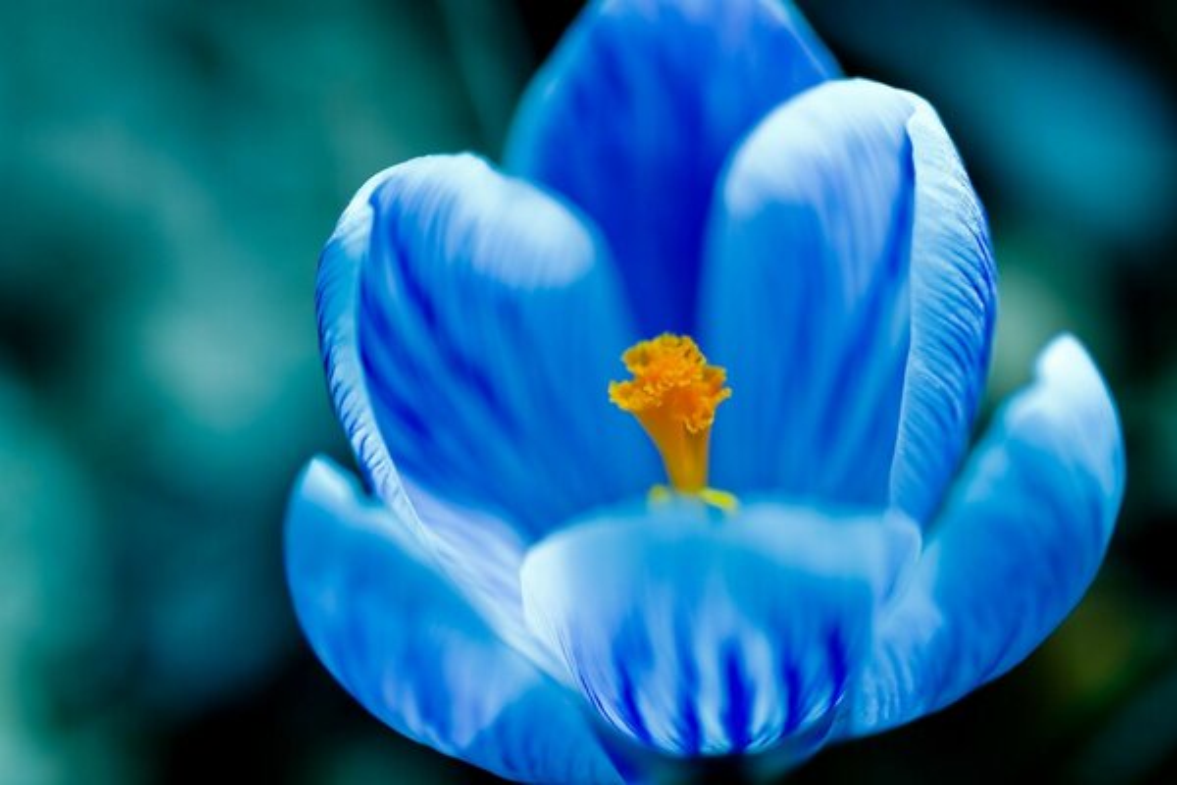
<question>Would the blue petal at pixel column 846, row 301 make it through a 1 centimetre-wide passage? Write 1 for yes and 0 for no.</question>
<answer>0</answer>
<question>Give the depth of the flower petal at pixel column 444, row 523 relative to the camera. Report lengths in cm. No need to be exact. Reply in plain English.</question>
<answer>In camera coordinates, the flower petal at pixel column 444, row 523 has a depth of 21 centimetres.</answer>
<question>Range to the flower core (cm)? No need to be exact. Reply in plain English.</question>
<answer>The camera is separated from the flower core by 21 centimetres.</answer>
